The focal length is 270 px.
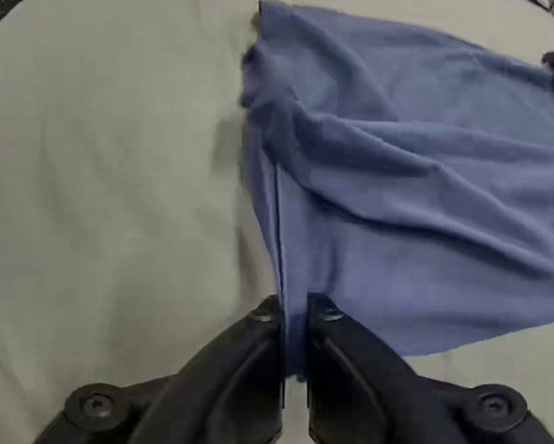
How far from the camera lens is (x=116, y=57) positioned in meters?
0.20

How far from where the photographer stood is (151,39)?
0.678ft

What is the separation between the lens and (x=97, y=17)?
229mm

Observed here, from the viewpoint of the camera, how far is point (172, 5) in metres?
0.23

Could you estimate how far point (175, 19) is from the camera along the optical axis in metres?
0.22

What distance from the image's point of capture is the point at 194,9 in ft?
0.75
